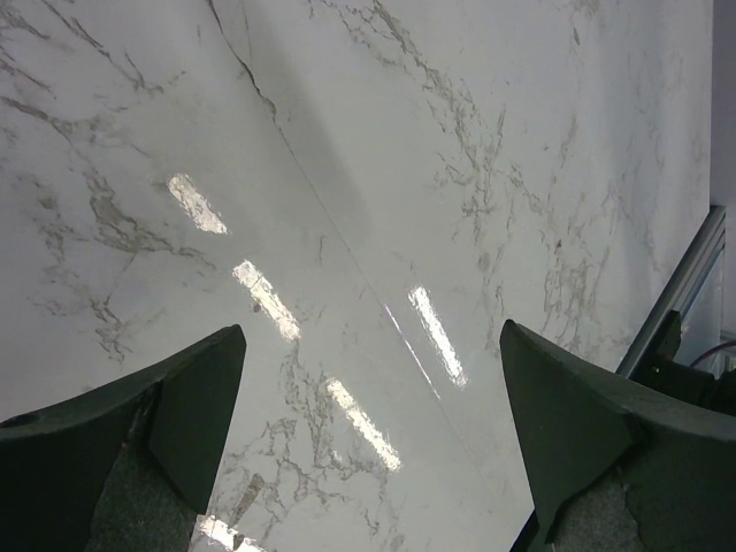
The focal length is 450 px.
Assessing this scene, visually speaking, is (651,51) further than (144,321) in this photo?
Yes

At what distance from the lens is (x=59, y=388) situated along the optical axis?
0.15 meters

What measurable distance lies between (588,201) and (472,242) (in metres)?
0.15

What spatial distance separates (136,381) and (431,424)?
0.23m

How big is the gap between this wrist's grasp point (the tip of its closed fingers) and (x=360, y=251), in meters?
0.08

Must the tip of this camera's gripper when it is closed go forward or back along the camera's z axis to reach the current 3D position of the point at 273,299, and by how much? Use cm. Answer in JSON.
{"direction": "forward", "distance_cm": 5.0}

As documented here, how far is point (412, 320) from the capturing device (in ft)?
0.86

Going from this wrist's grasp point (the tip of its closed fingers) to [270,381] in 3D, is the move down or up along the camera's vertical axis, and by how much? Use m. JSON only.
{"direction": "down", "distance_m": 0.029}

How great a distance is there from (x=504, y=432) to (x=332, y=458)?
6.99 inches

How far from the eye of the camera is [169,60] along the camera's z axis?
0.502 ft

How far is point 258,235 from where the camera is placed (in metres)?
0.19

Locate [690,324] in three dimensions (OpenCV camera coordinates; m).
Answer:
(0.463, 0.069, 0.654)

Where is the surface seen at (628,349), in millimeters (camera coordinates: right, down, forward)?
(300, 84, 529)

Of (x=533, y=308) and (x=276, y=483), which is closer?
(x=276, y=483)

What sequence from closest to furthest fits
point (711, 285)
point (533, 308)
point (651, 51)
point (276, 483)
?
point (276, 483), point (533, 308), point (651, 51), point (711, 285)

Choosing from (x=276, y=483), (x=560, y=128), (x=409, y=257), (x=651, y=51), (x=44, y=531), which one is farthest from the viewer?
(x=651, y=51)

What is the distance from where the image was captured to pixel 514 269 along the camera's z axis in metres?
0.32

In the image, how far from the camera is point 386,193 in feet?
0.75

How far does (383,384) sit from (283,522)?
3.43 inches

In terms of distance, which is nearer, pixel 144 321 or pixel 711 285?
pixel 144 321

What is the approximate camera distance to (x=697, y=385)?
0.51 metres

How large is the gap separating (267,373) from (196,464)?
3.73 inches

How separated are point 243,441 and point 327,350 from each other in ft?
0.18

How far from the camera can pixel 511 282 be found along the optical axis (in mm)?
322

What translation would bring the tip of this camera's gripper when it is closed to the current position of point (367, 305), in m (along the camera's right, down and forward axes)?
(-0.002, -0.004, 0.087)

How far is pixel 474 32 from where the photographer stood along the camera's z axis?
0.811 ft

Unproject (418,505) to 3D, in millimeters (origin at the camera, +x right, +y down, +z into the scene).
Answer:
(29, 155, 305)
